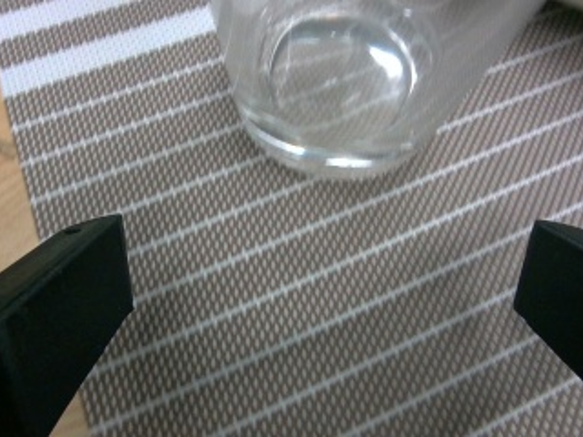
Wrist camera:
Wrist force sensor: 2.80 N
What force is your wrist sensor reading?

2.80 N

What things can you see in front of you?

A clear glass, a striped placemat, a wooden surface and dark gripper fingers

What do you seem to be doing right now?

I seem to be reaching toward an object with my gripper open, perhaps to pick it up.

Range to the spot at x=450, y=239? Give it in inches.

Roughly 4.5 inches.

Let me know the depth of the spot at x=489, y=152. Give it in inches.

Roughly 4.8 inches.

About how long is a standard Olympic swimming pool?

An Olympic swimming pool is 50 metres long.

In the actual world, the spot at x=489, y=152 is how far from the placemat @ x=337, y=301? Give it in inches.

Roughly 2.6 inches.

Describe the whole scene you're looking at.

A clear, empty-looking glass stands near the top of the view on a brownish-grey woven mat with white stripes. A bit of light wooden surface shows along the left side. Two dark gripper fingers come in from the left and right edges, with nothing held between them.

